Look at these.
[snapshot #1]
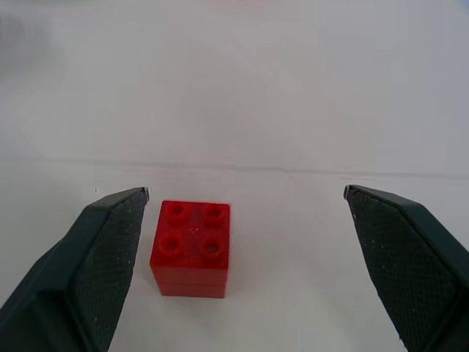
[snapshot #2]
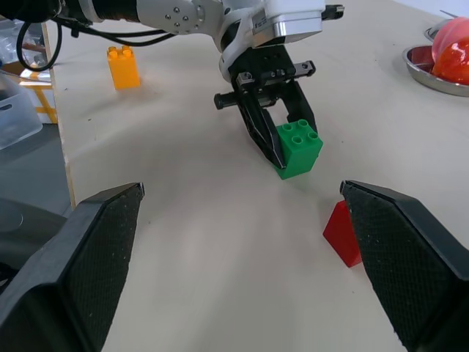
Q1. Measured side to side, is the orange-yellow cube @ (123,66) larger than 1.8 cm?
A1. Yes.

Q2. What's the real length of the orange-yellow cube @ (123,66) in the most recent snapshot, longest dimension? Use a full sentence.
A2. Judging from the image, the orange-yellow cube @ (123,66) in the most recent snapshot is about 5 cm long.

